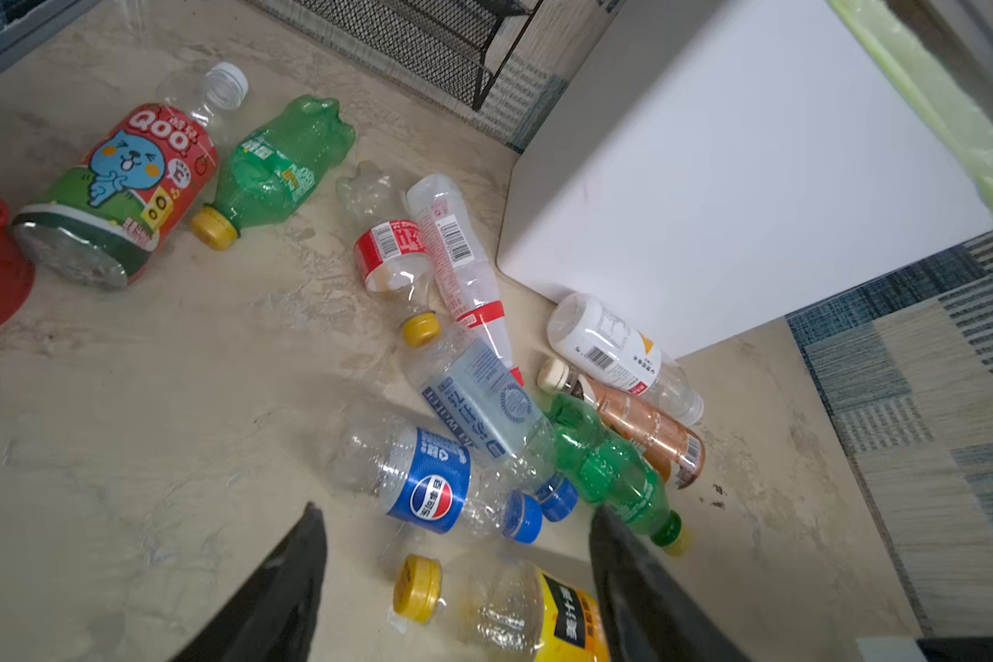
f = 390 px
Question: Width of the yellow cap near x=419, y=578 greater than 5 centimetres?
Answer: No

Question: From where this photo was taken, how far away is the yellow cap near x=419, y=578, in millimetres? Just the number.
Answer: 228

